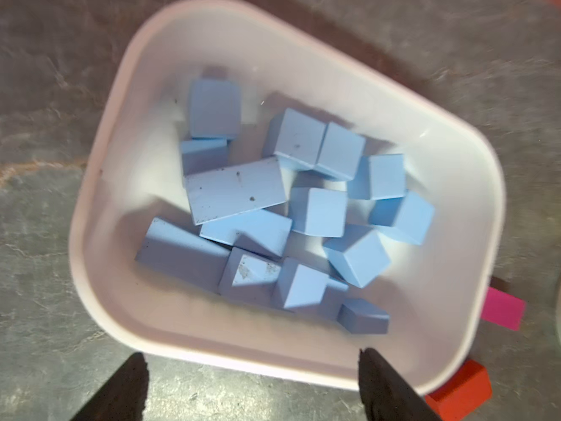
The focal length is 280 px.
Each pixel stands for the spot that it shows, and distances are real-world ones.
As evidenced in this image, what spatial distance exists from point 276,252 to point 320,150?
0.235 feet

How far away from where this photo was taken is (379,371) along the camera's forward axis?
0.284 ft

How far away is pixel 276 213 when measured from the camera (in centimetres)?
20.1

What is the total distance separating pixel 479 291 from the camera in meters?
0.20

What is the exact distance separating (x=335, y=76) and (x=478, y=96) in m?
0.19

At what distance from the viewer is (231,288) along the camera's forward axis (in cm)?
17.5

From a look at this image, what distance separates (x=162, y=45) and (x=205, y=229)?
0.328 ft

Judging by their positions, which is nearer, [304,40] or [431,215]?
[304,40]

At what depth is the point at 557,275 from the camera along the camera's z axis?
338 millimetres

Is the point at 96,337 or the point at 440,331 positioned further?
the point at 440,331

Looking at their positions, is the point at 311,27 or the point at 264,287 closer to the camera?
the point at 264,287

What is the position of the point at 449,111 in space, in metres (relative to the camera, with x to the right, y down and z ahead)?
(0.151, -0.085, 0.273)

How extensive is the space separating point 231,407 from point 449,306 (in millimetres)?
172

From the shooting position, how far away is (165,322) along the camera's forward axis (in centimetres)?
14.4

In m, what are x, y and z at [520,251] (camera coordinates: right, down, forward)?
(0.241, 0.038, 0.316)

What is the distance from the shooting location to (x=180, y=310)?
0.16m

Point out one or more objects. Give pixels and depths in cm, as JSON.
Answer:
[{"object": "white plastic tub", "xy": [290, 56], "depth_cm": 15.9}, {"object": "matte sky-blue building blocks", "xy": [320, 212], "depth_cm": 19.5}]

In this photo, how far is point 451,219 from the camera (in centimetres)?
22.7
